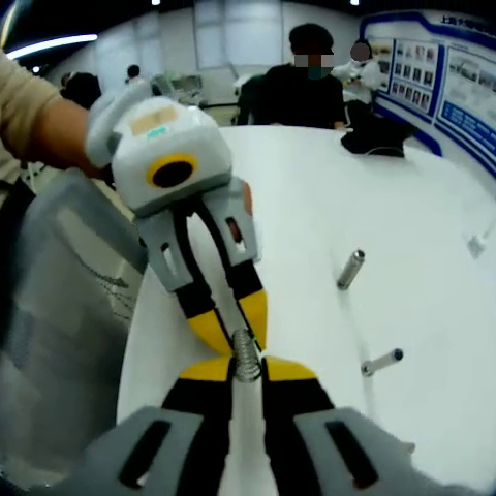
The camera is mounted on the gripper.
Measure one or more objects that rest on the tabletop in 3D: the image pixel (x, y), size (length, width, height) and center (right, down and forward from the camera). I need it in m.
- metal cylinder: [368, 368], [0.015, 0.012, 0.057], [0.118, 0.103, 0.147] m
- metal cylinder: [355, 260], [0.013, 0.012, 0.057], [0.107, 0.026, 0.213] m

